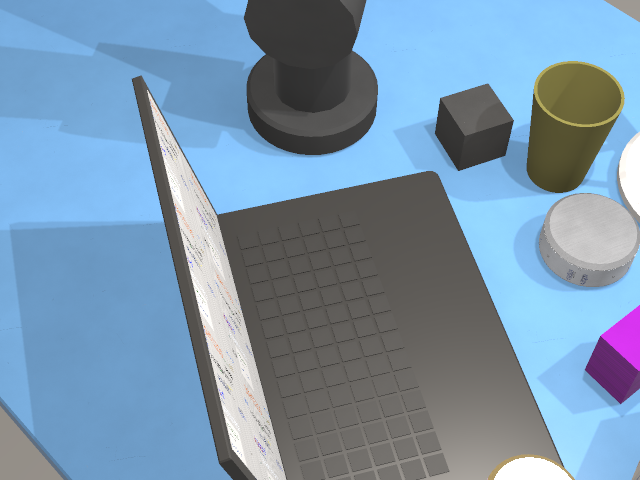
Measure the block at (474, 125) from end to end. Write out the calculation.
Physical size ≈ 7.5 cm
Opposite edges: (438, 138), (509, 114)
Apparent size = √((509 − 438)² + (138 − 114)²) = 75 px
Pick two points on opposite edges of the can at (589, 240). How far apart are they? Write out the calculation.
Physical size ≈ 8.6 cm
Opposite edges: (575, 283), (604, 196)
Apparent size = √((604 − 575)² + (283 − 196)²) = 92 px
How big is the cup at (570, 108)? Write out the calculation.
Physical size ≈ 12.3 cm
Opposite edges: (531, 180), (595, 65)
Apparent size = √((595 − 531)² + (180 − 65)²) = 132 px
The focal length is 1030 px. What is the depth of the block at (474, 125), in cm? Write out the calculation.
Distance = focal length × physical size ÷ apparent size = 1030 × 7.5 ÷ 75 = 103.0 cm
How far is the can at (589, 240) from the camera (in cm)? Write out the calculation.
Distance = focal length × physical size ÷ apparent size = 1030 × 8.6 ÷ 92 = 96.3 cm
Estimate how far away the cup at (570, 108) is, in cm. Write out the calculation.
Distance = focal length × physical size ÷ apparent size = 1030 × 12.3 ÷ 132 = 96.0 cm
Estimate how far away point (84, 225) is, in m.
0.953
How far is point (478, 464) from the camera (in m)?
0.808
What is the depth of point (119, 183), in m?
0.982
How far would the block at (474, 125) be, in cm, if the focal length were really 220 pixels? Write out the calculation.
Distance = focal length × physical size ÷ apparent size = 220 × 7.5 ÷ 75 = 22.0 cm
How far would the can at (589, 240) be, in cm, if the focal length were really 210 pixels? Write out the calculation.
Distance = focal length × physical size ÷ apparent size = 210 × 8.6 ÷ 92 = 19.6 cm
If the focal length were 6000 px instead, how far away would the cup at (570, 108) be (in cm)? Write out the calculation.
Distance = focal length × physical size ÷ apparent size = 6000 × 12.3 ÷ 132 = 559.1 cm
